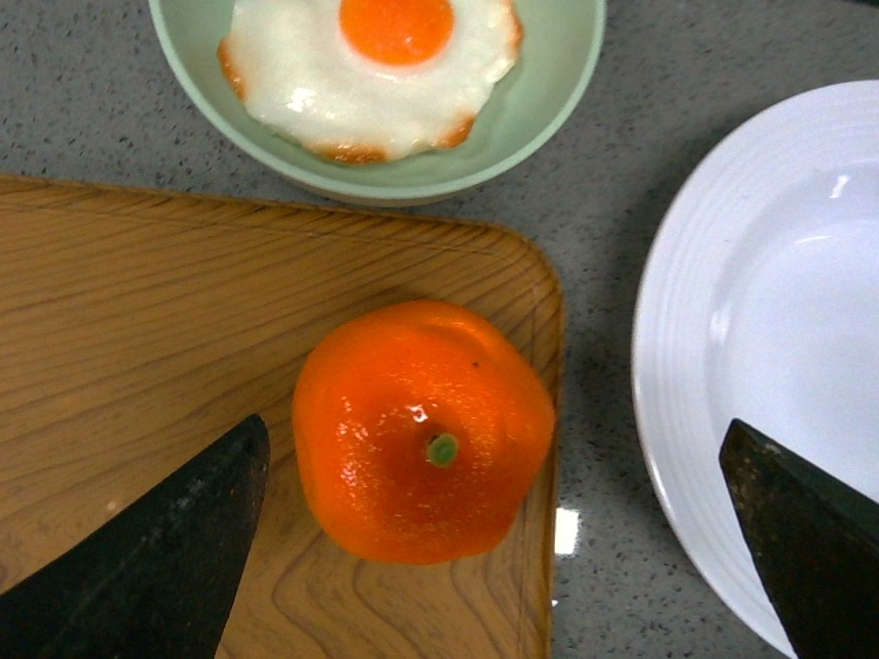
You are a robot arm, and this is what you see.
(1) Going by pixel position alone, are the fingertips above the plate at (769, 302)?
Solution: no
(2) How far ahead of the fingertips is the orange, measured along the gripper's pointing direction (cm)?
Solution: 2.5
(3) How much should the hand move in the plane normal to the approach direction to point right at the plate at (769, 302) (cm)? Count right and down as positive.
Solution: (12.5, 3.2)
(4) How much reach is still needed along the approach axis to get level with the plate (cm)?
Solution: 12.0
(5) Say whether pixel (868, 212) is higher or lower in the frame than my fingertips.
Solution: higher
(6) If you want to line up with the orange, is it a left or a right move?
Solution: left
